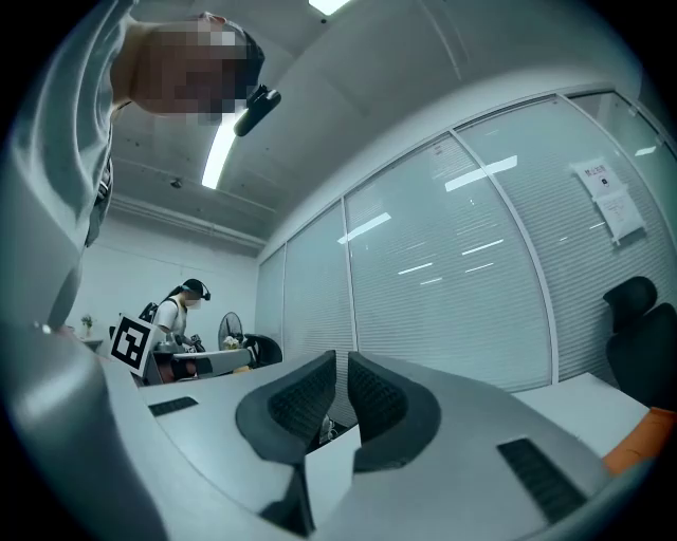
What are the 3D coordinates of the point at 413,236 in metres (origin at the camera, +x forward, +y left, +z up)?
(1.026, -0.504, 0.236)

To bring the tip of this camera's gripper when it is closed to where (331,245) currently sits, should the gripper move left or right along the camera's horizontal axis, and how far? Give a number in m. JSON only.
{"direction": "left", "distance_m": 0.075}

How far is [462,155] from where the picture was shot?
826mm

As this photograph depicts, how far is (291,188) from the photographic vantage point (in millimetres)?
2946

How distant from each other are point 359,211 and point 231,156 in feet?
9.123

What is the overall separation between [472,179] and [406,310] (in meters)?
0.969

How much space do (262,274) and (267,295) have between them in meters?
0.603

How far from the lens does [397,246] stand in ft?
3.605

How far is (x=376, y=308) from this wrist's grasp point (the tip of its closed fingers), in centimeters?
106.9

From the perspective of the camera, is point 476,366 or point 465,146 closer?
point 476,366

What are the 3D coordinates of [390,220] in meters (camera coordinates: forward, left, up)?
(1.183, -0.400, 0.392)

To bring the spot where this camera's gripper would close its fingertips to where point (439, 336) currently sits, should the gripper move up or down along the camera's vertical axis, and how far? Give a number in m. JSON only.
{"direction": "down", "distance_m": 0.318}

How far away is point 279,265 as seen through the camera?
2.496 meters

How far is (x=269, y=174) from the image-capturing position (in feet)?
9.014

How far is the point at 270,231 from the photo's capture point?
10.554 feet

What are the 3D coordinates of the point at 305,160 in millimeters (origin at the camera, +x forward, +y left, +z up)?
(2546, 627, 2022)

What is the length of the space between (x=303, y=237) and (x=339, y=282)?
3.334 ft

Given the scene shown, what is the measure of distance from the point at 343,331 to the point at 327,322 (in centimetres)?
21.3

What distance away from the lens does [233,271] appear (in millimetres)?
3060

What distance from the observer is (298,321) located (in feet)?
5.850

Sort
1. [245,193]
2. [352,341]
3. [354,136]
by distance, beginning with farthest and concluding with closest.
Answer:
[245,193] → [354,136] → [352,341]

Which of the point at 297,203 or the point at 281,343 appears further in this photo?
the point at 297,203

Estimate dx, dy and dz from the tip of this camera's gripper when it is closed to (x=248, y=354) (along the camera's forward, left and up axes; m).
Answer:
(0.087, 0.123, -0.067)

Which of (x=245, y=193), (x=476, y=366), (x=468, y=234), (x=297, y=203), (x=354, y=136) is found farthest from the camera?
(x=245, y=193)

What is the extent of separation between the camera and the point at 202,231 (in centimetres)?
248.0

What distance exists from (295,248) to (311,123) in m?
2.019

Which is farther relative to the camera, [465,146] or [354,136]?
[354,136]
